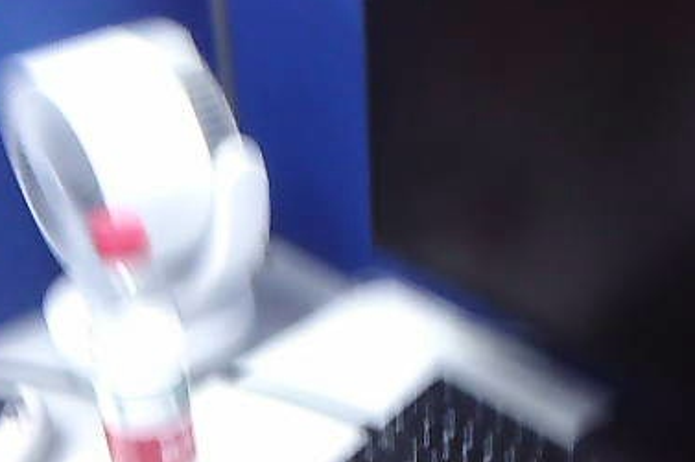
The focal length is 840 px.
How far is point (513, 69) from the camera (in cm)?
49.1
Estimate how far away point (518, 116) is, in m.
0.503
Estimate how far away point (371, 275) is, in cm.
88.7
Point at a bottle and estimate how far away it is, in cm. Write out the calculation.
Position in the image: (139, 339)
Endpoints: (93, 351), (183, 342)
Span in pixels = sqrt((183 - 93)**2 + (351 - 342)**2) = 90 px
Physical span ~ 5.7 cm
Depth = focal length * physical span / span in pixels = 840 * 5.7 / 90 = 53.2 cm
